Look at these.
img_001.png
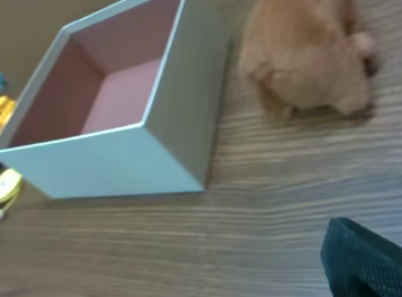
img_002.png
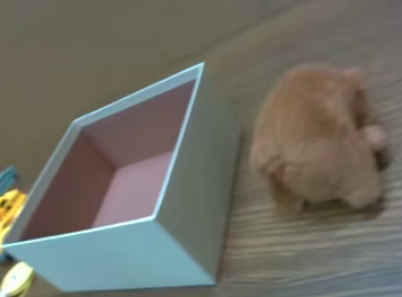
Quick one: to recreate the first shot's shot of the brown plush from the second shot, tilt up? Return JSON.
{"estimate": "no"}

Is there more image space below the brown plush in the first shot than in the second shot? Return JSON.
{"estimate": "yes"}

